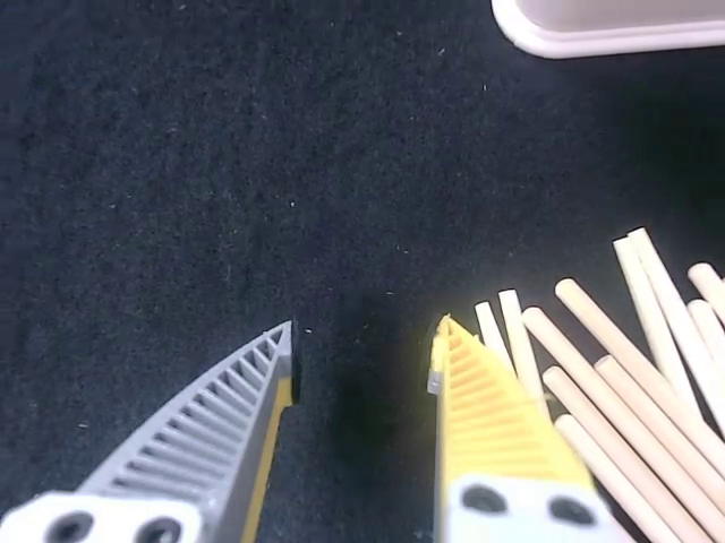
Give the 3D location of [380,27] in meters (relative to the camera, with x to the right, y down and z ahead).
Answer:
(0.010, -0.078, 0.170)

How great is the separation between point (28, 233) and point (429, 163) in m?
0.132

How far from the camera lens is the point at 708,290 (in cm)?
13.7

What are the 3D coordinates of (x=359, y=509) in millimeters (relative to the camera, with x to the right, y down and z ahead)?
(3, 65, 138)

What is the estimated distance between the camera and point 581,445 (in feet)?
0.423

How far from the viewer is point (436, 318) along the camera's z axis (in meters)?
0.147

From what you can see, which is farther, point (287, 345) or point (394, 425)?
point (394, 425)

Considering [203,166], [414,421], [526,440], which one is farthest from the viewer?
[203,166]

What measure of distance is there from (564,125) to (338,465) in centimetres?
11.9

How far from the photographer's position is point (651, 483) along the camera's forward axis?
12.5cm

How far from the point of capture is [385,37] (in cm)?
16.9

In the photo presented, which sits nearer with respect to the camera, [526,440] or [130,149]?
[526,440]

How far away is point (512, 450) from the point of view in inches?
3.50

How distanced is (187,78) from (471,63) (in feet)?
0.309

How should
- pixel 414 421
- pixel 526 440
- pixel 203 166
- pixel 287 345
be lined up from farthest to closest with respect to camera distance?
pixel 203 166 → pixel 414 421 → pixel 287 345 → pixel 526 440

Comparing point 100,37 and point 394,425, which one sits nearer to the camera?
point 394,425

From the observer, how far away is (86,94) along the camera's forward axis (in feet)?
0.588

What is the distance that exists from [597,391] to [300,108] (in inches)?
4.73

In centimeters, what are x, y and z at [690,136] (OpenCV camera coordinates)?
(9.8, -3.7, 14.9)

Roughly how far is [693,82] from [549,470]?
13.1 centimetres

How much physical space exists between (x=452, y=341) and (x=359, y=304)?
0.114 feet

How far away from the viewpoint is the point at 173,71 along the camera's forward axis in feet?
0.580

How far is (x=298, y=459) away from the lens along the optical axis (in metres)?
0.143
